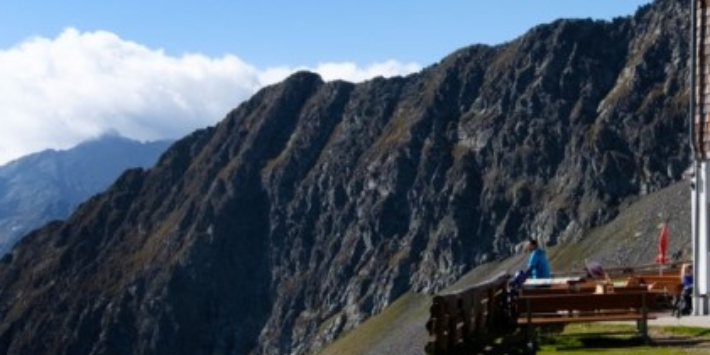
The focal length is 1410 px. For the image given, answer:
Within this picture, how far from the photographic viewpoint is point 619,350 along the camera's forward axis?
78.2 ft

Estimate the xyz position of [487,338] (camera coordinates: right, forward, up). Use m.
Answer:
(2.38, 25.37, -2.89)

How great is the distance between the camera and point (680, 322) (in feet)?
96.2

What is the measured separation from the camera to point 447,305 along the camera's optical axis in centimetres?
2356

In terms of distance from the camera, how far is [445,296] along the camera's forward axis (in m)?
23.5

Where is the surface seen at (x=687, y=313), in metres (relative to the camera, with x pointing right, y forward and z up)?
(7.91, 33.29, -3.27)

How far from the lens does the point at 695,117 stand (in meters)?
32.2

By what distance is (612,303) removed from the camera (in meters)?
25.3

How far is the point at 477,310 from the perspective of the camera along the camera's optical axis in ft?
82.3

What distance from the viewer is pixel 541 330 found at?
27.3 metres

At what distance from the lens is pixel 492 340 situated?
25.4 meters
